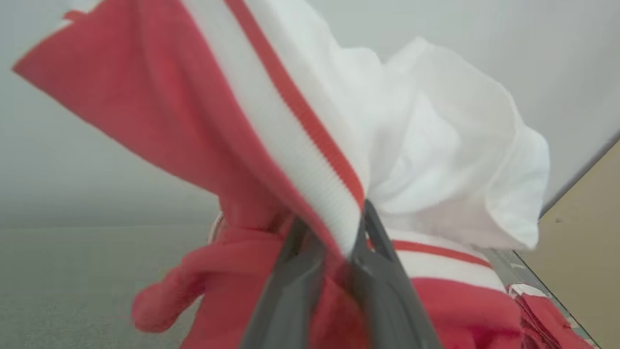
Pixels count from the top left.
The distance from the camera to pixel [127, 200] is 548 mm.
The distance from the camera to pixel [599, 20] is 702 mm.
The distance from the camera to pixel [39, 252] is 339 mm.
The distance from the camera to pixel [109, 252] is 369 mm.
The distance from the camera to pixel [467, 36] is 624 mm.
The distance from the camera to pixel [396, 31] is 564 mm.
